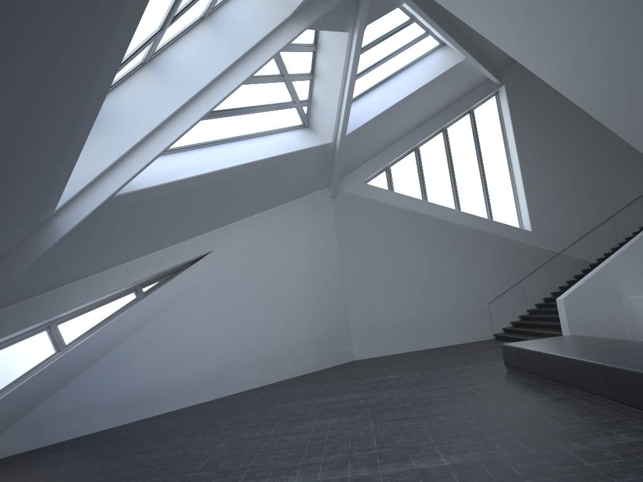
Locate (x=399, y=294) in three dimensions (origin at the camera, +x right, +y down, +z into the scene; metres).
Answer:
(2.73, 1.87, 19.42)

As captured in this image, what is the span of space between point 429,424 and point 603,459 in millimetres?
2673

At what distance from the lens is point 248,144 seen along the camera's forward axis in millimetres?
15111

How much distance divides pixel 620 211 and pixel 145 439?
20.1 m

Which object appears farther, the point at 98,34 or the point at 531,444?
the point at 531,444

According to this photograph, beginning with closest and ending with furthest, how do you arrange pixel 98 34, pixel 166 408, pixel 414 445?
pixel 98 34
pixel 414 445
pixel 166 408

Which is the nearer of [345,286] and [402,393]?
[402,393]

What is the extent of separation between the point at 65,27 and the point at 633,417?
22.2ft

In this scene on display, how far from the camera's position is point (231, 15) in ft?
37.1

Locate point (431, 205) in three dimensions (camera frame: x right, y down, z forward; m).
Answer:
(3.98, -1.29, 20.24)

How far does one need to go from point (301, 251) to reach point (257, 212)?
211cm

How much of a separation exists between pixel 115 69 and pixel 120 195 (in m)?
6.59

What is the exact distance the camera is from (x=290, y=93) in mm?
15974

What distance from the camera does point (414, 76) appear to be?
19.2 metres

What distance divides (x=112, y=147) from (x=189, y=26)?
2.87 meters

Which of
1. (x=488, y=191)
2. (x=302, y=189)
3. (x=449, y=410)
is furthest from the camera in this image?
(x=488, y=191)

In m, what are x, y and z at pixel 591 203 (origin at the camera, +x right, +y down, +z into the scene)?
(10.60, -1.49, 21.84)

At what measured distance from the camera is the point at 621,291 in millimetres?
14036

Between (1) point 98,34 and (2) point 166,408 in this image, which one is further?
(2) point 166,408

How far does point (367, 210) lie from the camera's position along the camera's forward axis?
19653 millimetres

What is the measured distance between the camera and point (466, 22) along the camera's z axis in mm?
13877

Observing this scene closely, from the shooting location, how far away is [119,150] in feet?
33.3

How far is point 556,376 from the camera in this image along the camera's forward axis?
28.0ft
